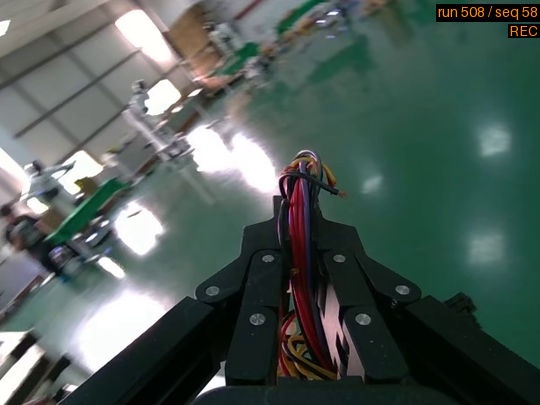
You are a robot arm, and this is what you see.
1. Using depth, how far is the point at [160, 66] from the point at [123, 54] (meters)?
0.64
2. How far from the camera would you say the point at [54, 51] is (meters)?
5.41
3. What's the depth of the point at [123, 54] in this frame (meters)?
6.11
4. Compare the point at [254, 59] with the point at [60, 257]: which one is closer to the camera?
point at [60, 257]
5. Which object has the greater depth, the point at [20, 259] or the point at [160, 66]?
point at [160, 66]
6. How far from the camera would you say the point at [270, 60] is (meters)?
6.24
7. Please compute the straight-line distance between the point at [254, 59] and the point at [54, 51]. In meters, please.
2.94
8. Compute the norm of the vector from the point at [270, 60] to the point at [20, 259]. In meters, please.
4.61
